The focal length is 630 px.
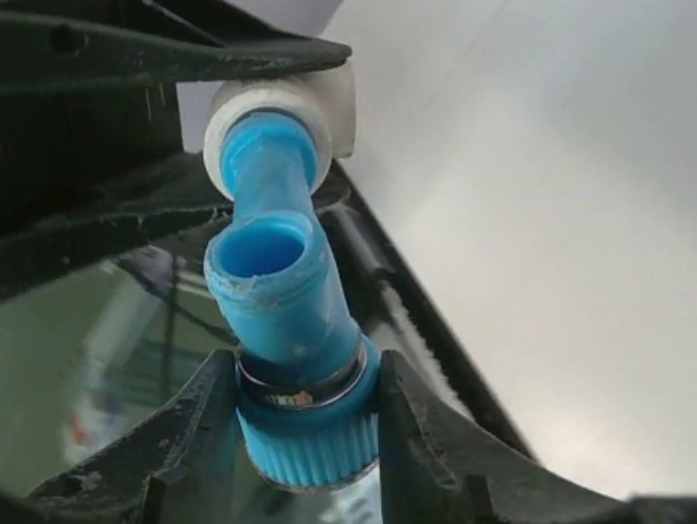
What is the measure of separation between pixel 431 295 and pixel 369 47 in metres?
0.278

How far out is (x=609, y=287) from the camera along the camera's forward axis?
352 millimetres

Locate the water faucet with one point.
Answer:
(281,284)

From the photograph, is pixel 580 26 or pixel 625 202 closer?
pixel 625 202

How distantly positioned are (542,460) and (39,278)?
0.923ft

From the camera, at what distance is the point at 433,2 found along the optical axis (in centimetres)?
54.8

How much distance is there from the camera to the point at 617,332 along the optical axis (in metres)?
0.341

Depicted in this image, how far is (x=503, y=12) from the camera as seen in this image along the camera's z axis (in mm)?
480

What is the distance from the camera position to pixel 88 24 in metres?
0.171

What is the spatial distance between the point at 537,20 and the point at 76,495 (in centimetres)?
46.3

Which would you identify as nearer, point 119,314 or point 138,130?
point 138,130

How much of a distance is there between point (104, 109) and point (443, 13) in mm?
392

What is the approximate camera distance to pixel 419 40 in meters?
0.548

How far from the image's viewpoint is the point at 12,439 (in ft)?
3.298

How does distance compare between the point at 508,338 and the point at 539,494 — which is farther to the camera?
the point at 508,338

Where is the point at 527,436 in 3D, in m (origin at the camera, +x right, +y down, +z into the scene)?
(0.103, 0.101, 0.360)

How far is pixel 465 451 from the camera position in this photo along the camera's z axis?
0.087m

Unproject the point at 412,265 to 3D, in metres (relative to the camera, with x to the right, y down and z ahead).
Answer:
(0.048, 0.003, 0.473)
